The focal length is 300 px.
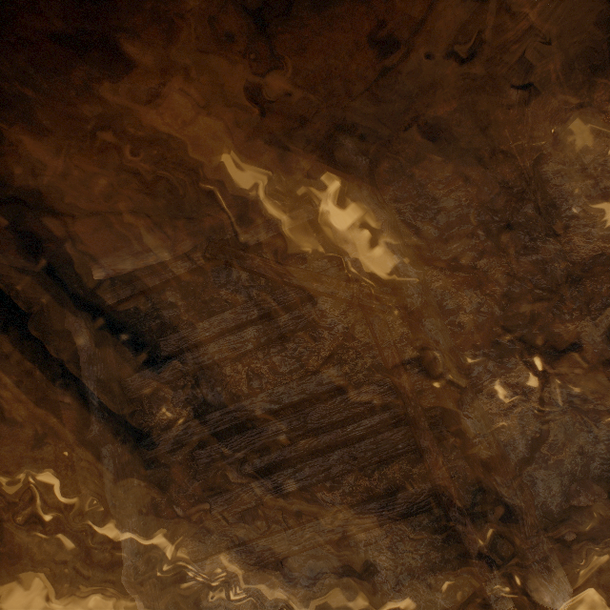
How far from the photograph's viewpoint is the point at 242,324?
3.38 m

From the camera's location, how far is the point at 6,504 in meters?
2.43

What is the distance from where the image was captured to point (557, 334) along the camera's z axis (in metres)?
3.36

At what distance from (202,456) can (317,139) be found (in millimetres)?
3518

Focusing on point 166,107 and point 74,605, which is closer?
point 166,107

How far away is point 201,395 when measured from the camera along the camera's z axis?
12.2 ft

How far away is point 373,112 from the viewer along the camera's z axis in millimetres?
3082

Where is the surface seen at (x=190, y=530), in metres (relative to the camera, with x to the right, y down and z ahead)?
(-1.39, 2.73, 3.69)

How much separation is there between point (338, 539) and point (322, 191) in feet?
11.4

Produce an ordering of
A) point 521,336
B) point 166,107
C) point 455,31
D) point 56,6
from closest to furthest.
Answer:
point 56,6
point 166,107
point 455,31
point 521,336

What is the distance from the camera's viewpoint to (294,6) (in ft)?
5.90

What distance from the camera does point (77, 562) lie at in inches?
109

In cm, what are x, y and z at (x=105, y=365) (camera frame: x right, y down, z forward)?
(-220, 67, 336)

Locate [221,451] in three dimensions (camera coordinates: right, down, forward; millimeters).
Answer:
(-884, 1551, 3234)

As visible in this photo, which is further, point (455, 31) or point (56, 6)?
point (455, 31)

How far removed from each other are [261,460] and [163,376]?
142 cm

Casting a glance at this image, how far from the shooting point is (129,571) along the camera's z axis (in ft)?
9.42

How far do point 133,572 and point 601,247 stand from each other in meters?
5.76

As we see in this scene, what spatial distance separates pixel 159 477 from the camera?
359cm

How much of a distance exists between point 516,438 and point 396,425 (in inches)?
55.0

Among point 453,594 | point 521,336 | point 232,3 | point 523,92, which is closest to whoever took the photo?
point 232,3

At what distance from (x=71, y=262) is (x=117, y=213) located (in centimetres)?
106
